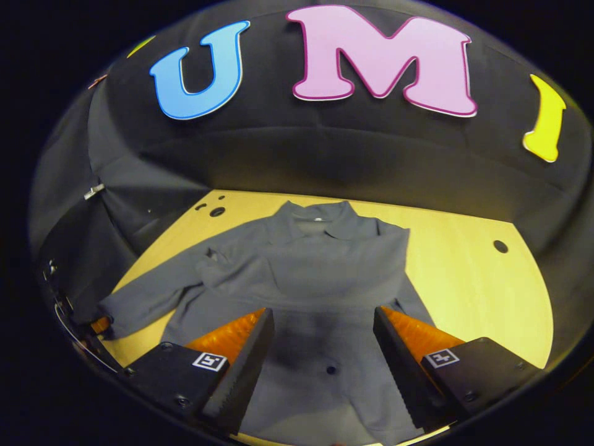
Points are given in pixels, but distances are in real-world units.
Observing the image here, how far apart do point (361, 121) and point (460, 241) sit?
39.5 centimetres

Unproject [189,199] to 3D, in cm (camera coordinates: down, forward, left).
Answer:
(-10.7, 71.2, 43.7)

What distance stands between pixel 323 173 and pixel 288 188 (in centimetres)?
13.9

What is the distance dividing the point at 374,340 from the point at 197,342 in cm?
25.7

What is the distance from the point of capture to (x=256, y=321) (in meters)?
0.121

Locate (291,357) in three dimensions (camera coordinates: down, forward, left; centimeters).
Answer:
(21.9, 22.5, 1.5)

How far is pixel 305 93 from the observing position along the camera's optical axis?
296mm

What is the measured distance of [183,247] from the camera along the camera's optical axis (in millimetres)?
463

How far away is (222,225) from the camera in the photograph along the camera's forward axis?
0.530 m

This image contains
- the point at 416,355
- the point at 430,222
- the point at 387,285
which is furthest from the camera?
the point at 430,222

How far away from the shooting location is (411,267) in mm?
342

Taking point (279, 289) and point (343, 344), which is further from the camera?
point (279, 289)

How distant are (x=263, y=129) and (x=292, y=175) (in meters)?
0.170

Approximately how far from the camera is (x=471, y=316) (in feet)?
0.698

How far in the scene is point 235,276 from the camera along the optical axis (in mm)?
340

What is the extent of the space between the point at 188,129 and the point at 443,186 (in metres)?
0.691

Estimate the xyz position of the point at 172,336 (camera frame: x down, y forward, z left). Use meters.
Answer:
(0.224, 0.248, 0.234)

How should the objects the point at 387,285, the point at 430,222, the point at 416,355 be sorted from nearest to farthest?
the point at 416,355, the point at 387,285, the point at 430,222

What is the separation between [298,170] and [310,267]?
282 mm

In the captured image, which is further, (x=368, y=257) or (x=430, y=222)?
(x=430, y=222)

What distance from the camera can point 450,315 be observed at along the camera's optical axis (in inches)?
9.14

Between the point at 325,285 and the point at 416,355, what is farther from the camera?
the point at 325,285

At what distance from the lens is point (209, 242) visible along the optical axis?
1.444 feet
